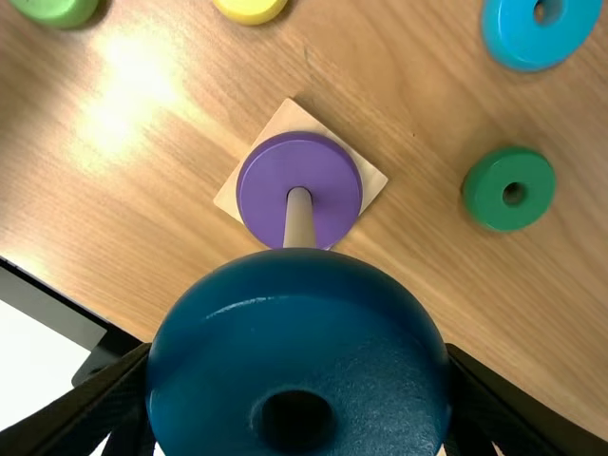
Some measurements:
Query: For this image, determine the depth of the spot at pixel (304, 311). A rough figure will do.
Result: 7 centimeters
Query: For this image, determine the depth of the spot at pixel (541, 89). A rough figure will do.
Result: 24 centimeters
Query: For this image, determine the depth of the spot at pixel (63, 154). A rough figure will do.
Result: 25 centimeters
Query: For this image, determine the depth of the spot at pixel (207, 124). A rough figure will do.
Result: 25 centimeters
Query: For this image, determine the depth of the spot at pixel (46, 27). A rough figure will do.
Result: 22 centimeters
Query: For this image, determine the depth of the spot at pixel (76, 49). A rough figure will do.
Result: 23 centimeters
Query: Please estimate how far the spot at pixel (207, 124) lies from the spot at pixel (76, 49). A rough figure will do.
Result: 9 centimeters
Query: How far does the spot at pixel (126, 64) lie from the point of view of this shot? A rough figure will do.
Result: 23 centimeters
